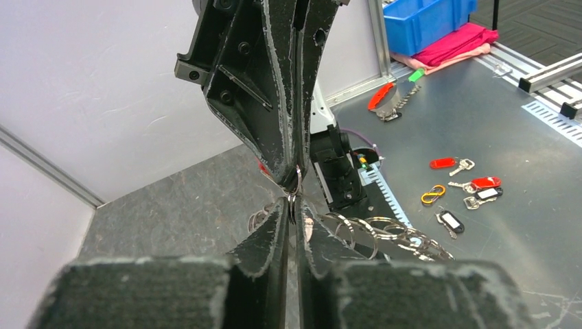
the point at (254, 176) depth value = 78.8 centimetres
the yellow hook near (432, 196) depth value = 56.7 centimetres
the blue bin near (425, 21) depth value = 79.7 centimetres
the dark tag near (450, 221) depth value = 52.0 centimetres
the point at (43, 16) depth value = 64.0 centimetres
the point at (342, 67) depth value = 85.5 centimetres
